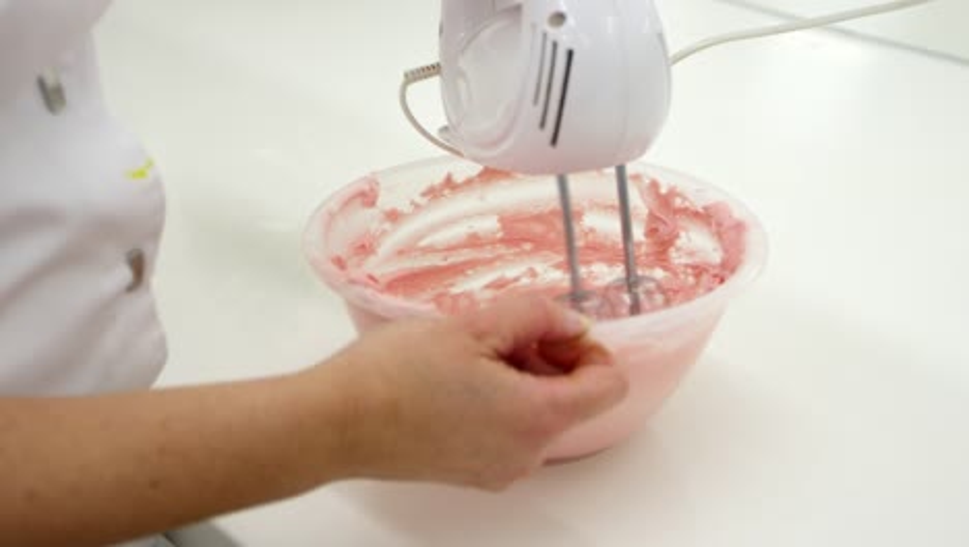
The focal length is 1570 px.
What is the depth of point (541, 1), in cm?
76.3
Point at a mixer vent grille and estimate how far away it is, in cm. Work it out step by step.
Pixel: (551, 88)
Edge pixels: (551, 146), (553, 40)
Size in the image = √((553 − 551)² + (146 − 40)²) = 106 px
Actual size ≈ 5.1 cm
Depth = focal length × actual size / size in the image = 1570 × 5.1 / 106 = 75.5 cm
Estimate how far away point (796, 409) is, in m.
0.919
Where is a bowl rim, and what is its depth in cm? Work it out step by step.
Pixel: (427, 309)
Edge pixels: (303, 243), (767, 251)
Size in the image = √((767 − 303)² + (251 − 243)²) = 464 px
Actual size ≈ 25.3 cm
Depth = focal length × actual size / size in the image = 1570 × 25.3 / 464 = 85.6 cm
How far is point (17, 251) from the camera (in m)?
0.814
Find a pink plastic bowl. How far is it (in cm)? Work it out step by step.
Pixel: (628, 336)
Edge pixels: (309, 224), (707, 336)
Size in the image = √((707 − 309)² + (336 − 224)²) = 413 px
Actual size ≈ 22.2 cm
Depth = focal length × actual size / size in the image = 1570 × 22.2 / 413 = 84.4 cm
